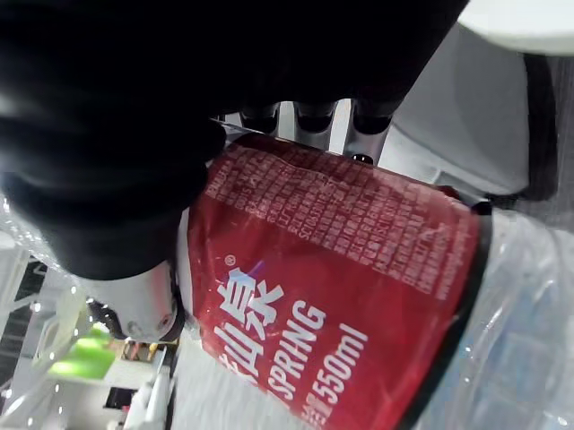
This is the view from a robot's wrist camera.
A string stretched from pixel (75, 214) to pixel (402, 292) would measure 0.07 metres.
The picture puts pixel (354, 203) at a depth of 0.07 metres.
The range from the camera to pixel (453, 299) is 0.06 metres.
The camera depth at pixel (389, 283) is 0.07 metres.
